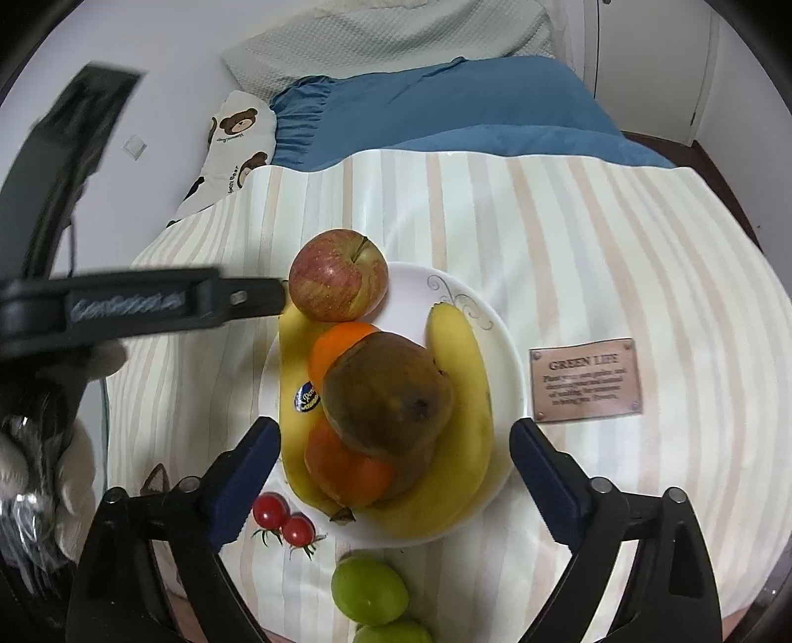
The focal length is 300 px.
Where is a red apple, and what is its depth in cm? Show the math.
Pixel: (339, 282)
Opposite edges: (305, 315), (371, 242)
Apparent span = √((371 - 305)² + (315 - 242)²) = 98 px
Real span ≈ 6.2 cm
Depth = focal length × real span / apparent span = 300 × 6.2 / 98 = 19.0 cm
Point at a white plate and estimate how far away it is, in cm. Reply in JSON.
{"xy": [500, 327], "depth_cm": 17.8}
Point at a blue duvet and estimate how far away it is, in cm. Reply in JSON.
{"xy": [445, 109], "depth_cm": 73.2}
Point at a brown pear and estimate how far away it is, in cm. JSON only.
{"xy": [386, 390], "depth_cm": 12.0}
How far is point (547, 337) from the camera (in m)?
0.172
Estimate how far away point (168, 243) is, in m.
0.304
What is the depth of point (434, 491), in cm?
15.7
